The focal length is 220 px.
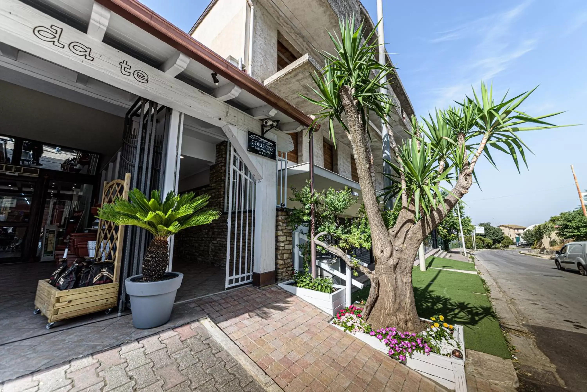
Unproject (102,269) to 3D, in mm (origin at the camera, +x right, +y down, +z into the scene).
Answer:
(-2533, 977, 2914)

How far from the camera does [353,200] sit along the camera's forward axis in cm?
477

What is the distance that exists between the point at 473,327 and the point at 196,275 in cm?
593

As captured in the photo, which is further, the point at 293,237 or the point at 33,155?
the point at 33,155

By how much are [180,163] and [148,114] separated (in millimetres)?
4044

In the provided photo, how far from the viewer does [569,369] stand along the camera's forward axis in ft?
10.5

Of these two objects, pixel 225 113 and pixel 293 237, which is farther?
pixel 293 237

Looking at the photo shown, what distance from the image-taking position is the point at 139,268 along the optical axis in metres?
3.18

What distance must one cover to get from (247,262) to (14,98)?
18.3ft

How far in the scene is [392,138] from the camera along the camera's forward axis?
3.87 metres

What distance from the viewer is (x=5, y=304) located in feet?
10.1

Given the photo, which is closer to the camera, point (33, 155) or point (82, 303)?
point (82, 303)

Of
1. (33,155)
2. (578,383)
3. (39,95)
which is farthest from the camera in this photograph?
(33,155)

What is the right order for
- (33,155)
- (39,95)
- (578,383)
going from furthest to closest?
(33,155) → (39,95) → (578,383)

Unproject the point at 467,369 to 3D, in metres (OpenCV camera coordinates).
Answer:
(2.38, 2.38, 3.01)

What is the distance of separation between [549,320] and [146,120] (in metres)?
9.26

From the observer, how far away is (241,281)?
455 centimetres

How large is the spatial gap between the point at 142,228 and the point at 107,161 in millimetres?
6433

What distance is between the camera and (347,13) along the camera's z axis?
8.11 m

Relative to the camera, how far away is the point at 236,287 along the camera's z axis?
14.0 ft

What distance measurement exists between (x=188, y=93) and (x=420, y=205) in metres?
4.10

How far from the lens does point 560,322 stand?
4.90m

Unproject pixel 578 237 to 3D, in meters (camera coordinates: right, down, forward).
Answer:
(24.52, 3.54, 18.94)
